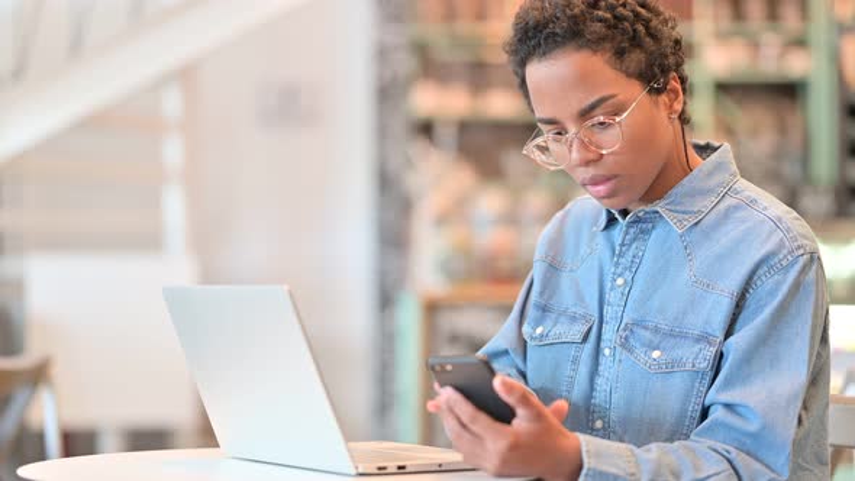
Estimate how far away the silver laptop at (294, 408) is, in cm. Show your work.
Opposite edges: (164, 287), (471, 468)
Actual size ≈ 40.3 cm
Apparent size = sqrt((471 - 164)^2 + (468 - 287)^2) = 356 px
Focal length ≈ 1320 px
Distance from the camera = focal length * actual size / apparent size = 1320 * 40.3 / 356 = 149.4 cm
